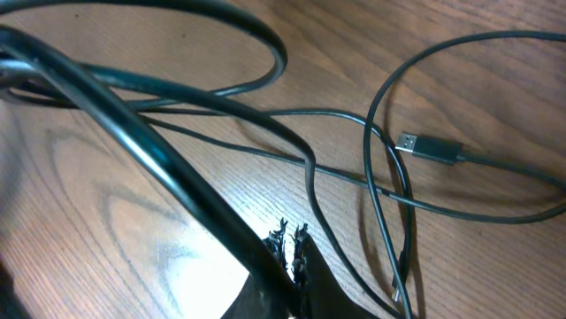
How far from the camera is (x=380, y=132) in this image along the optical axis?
214mm

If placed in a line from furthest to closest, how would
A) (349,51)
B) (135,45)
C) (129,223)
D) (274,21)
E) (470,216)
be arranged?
(135,45) → (129,223) → (274,21) → (349,51) → (470,216)

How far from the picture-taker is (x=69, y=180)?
314 mm

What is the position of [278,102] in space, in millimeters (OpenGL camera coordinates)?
(-2, 48, -246)

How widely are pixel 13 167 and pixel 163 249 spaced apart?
0.789 ft

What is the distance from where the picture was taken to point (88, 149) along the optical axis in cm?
31.0

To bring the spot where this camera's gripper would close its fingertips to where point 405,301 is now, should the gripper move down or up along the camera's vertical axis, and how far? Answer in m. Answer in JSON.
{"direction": "down", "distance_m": 0.062}

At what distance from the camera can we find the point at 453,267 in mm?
192

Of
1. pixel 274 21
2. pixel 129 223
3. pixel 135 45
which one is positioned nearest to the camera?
pixel 274 21

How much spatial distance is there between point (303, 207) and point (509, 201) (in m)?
0.14

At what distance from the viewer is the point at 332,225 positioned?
0.722 feet

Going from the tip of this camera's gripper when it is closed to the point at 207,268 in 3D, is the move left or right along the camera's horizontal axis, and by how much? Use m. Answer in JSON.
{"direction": "left", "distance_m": 0.063}

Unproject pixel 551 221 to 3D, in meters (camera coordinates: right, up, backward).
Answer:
(0.170, -0.040, -0.178)

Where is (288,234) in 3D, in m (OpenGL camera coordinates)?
(0.007, -0.060, -0.228)

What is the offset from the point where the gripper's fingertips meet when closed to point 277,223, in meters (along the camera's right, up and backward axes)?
(-0.002, -0.018, -0.139)

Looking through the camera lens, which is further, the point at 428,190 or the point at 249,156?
the point at 249,156

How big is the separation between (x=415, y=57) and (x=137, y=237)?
0.953 feet

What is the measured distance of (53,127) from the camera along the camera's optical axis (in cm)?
33.1

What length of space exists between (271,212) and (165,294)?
0.417 feet

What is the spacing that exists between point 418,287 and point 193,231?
0.19 meters

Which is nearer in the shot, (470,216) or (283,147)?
(470,216)

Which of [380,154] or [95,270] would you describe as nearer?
[380,154]

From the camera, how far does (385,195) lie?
0.21 m

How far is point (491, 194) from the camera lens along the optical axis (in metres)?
0.19

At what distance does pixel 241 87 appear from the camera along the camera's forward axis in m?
0.26

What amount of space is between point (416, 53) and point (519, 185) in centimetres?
11.4

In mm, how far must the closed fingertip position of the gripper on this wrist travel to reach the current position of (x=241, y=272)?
159
